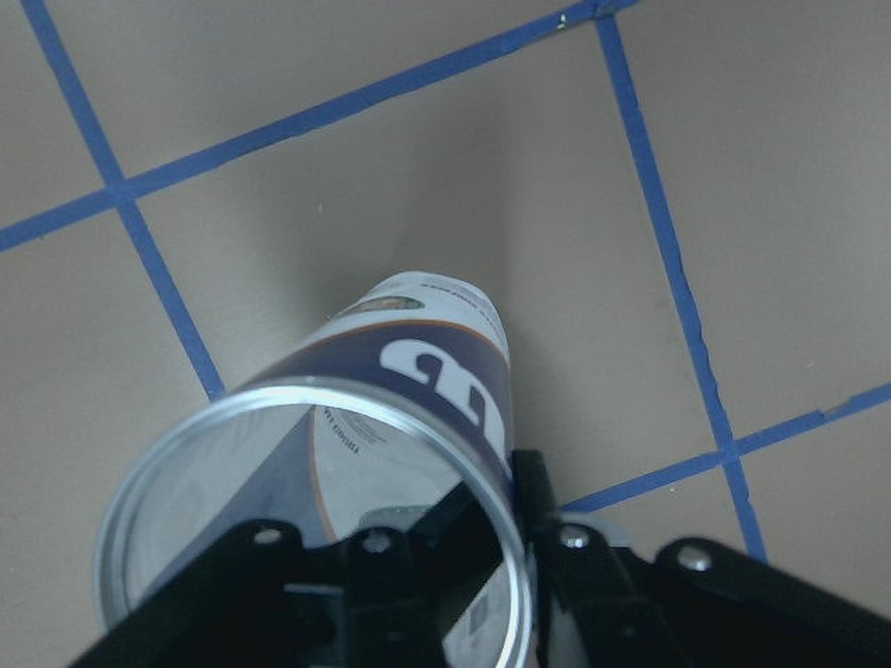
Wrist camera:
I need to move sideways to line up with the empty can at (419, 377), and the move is 2.0 cm left.
